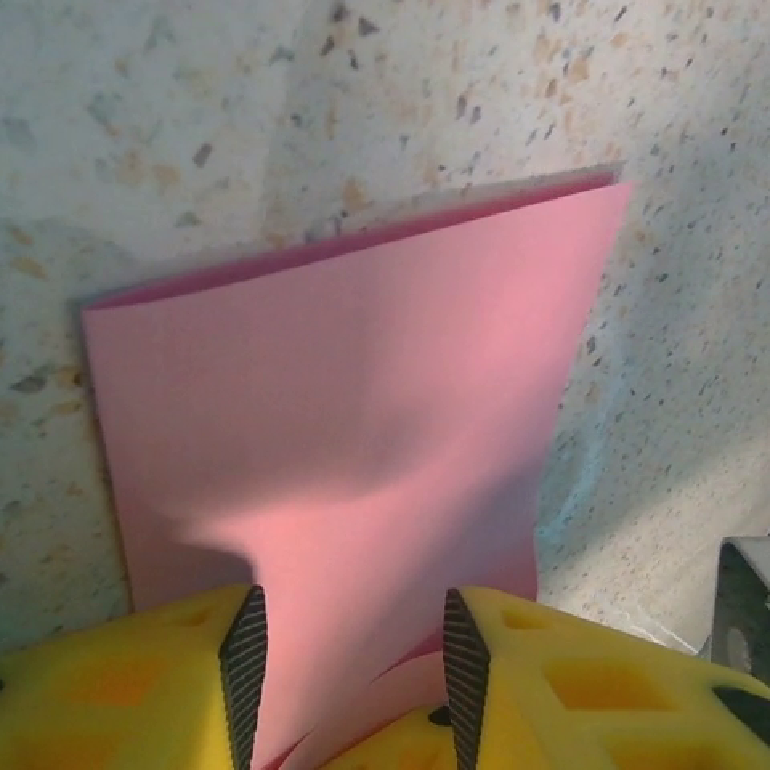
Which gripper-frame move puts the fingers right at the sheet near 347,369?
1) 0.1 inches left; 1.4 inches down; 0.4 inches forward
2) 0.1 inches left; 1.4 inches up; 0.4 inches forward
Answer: 2
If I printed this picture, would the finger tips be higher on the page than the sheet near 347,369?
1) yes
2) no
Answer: 2
